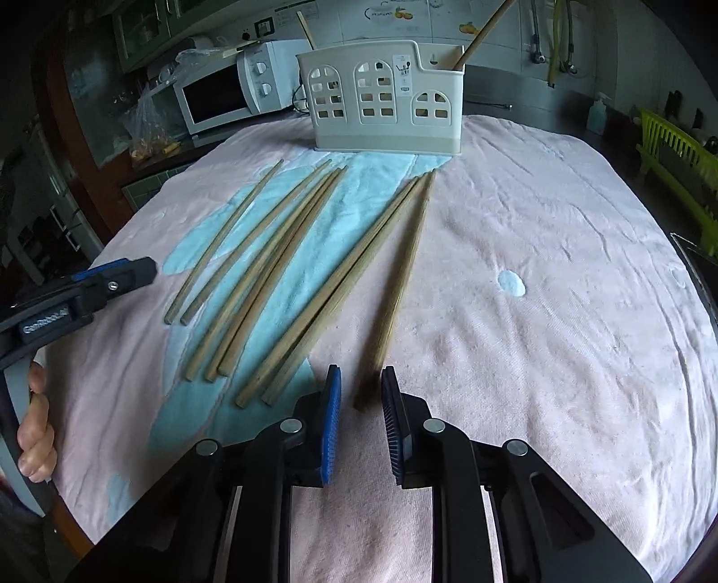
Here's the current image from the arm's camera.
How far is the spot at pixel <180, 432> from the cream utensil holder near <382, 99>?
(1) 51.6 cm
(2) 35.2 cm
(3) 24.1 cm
(2) 35.2 cm

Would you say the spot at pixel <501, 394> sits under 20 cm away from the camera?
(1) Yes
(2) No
(1) Yes

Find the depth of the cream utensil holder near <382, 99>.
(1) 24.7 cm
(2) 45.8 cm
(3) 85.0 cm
(1) 24.7 cm

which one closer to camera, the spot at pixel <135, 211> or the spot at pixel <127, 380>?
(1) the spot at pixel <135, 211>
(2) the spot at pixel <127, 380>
(2) the spot at pixel <127, 380>

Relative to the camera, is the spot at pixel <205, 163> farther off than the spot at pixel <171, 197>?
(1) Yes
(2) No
(1) Yes

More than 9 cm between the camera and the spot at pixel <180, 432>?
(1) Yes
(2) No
(1) Yes

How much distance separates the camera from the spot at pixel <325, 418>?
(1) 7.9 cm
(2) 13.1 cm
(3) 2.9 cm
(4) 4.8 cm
(1) 7.9 cm

